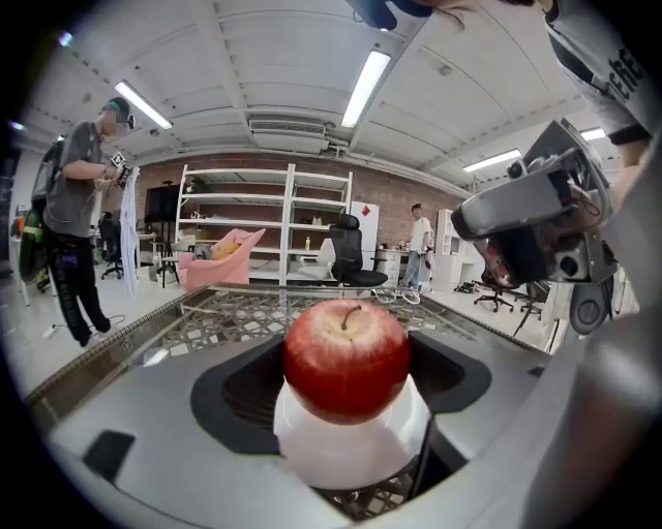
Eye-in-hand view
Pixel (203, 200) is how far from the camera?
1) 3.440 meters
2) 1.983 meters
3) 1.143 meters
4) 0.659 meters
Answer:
2)
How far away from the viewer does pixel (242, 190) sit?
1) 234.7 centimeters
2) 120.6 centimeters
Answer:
1)
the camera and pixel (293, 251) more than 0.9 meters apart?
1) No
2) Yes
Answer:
2)
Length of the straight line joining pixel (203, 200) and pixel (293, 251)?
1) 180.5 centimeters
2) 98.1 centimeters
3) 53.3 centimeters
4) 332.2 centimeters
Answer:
1)
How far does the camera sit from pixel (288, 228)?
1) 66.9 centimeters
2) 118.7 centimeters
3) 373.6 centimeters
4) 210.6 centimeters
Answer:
4)
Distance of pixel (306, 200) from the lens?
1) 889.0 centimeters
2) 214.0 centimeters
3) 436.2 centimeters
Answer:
2)
